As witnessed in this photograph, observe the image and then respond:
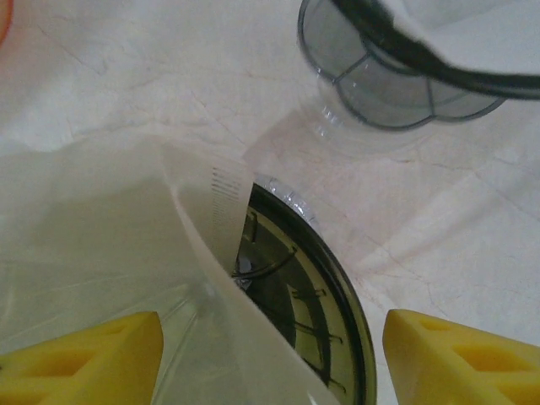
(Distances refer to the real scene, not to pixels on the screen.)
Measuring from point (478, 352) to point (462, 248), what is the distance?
18.9 cm

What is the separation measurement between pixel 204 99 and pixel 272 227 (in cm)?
19.2

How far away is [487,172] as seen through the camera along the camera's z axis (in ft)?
0.75

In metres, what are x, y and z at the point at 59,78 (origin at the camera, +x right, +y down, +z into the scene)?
(-0.157, -0.096, 0.250)

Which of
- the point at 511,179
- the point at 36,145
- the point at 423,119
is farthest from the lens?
the point at 36,145

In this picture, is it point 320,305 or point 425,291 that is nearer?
point 320,305

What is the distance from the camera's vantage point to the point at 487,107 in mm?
133

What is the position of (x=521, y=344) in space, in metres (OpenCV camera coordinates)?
(0.054, 0.030, 0.069)

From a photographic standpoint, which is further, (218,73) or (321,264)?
(218,73)

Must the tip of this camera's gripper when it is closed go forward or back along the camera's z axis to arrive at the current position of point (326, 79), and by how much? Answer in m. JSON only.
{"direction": "forward", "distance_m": 0.045}

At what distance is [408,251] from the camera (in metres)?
0.24

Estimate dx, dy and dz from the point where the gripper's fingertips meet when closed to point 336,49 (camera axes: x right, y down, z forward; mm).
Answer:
(27, -99, 43)

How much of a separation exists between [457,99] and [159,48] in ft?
0.67

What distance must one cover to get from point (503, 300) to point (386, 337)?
19.8cm

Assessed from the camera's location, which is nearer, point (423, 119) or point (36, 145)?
point (423, 119)

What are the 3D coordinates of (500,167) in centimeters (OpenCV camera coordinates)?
(16.3, -2.5, 22.8)

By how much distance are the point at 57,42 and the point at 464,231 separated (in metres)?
0.33

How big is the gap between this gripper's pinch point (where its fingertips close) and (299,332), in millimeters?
9

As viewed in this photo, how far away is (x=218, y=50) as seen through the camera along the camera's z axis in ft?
0.78

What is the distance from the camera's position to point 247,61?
23.8 centimetres

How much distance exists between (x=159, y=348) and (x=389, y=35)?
9.4 centimetres

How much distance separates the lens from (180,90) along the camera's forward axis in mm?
243

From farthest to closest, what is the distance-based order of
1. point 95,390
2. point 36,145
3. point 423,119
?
point 36,145, point 423,119, point 95,390

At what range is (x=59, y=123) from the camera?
25.2 cm

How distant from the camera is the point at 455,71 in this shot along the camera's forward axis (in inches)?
2.27

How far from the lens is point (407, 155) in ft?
0.76

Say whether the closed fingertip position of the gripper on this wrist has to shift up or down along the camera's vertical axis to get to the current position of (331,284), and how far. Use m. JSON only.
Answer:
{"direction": "up", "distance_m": 0.017}
